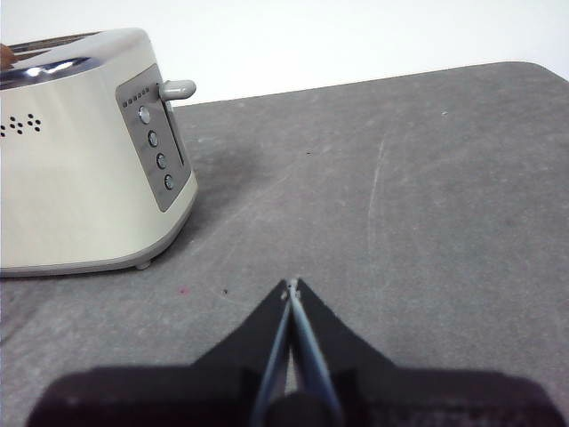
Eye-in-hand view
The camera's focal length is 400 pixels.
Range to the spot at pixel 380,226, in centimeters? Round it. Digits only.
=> 37
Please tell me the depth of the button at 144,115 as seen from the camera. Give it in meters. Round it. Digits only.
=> 0.33
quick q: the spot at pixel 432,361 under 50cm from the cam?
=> yep
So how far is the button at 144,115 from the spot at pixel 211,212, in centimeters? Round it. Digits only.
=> 13
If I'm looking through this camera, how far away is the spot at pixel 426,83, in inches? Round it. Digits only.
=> 27
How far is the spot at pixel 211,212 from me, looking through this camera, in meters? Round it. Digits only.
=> 0.43
